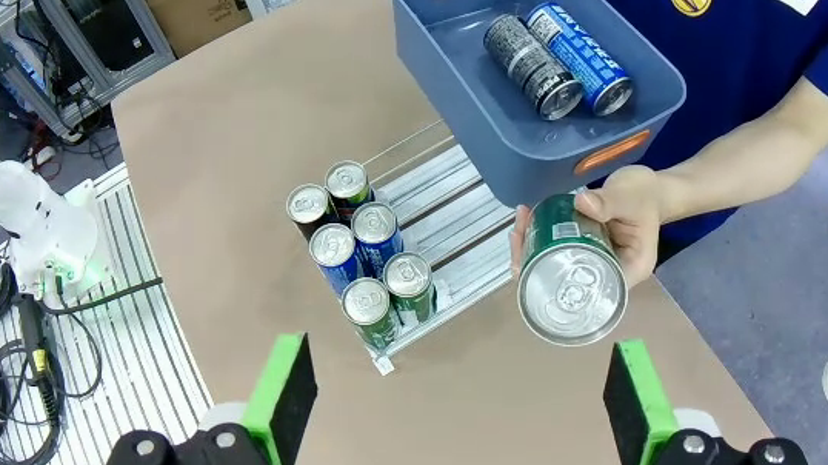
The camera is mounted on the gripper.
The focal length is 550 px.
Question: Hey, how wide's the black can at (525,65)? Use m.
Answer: 0.046 meters

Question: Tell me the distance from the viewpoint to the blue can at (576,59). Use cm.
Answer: 53.1 centimeters

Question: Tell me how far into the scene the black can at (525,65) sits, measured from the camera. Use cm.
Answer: 52.8 centimeters

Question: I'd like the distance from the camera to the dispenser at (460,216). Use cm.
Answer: 76.7 centimeters

